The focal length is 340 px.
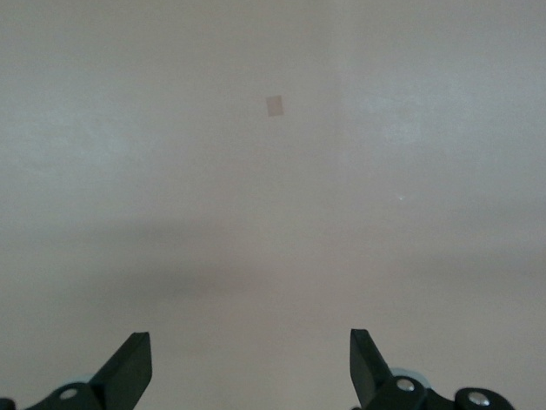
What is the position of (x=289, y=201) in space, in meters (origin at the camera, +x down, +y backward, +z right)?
(-0.005, -0.536, 0.026)

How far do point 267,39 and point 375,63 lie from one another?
16.6cm

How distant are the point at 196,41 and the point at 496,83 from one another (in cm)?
45.8

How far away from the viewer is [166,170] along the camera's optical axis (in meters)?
0.534

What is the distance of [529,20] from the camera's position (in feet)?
1.617

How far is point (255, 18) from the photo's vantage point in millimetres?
501

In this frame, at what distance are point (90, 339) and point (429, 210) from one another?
0.607m

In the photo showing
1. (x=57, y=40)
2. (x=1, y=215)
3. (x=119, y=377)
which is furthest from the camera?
(x=1, y=215)

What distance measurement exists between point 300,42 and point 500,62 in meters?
0.301

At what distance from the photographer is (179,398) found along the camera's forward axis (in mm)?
584

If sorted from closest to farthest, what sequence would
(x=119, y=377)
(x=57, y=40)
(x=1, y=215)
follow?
1. (x=119, y=377)
2. (x=57, y=40)
3. (x=1, y=215)

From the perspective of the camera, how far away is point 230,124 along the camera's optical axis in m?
0.522

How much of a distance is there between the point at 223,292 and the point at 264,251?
9.9 cm

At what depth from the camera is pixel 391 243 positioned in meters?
0.541

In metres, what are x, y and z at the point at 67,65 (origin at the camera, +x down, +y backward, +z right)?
(-0.213, -0.516, -0.315)

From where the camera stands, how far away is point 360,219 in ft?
1.763

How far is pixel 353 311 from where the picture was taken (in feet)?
1.829

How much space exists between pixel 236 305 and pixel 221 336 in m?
0.061

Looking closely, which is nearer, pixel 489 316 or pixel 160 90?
pixel 160 90

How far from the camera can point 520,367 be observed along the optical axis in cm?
56.3

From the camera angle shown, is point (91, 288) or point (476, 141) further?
point (91, 288)

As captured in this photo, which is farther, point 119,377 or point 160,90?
point 160,90

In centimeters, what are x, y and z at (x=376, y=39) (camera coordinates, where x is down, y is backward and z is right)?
(-24.6, -50.1, 15.5)
